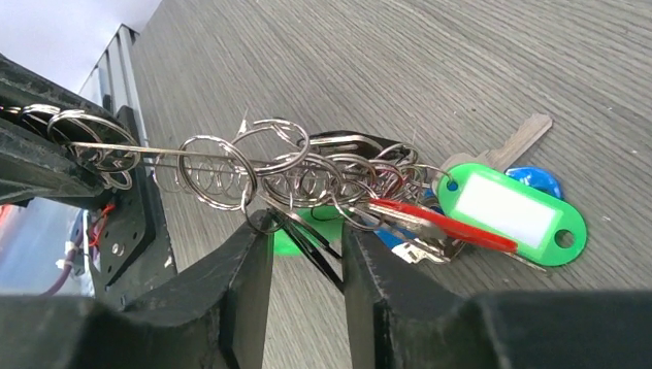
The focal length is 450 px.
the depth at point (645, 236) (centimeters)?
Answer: I'd say 13.5 cm.
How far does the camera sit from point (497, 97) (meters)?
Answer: Somewhere near 0.183 m.
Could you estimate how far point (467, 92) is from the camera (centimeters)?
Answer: I'd say 19.3 cm.
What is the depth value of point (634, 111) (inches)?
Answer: 5.8 in from the camera.
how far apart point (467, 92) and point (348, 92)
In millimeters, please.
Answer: I get 73 mm.
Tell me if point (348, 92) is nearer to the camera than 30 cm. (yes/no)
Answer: Yes
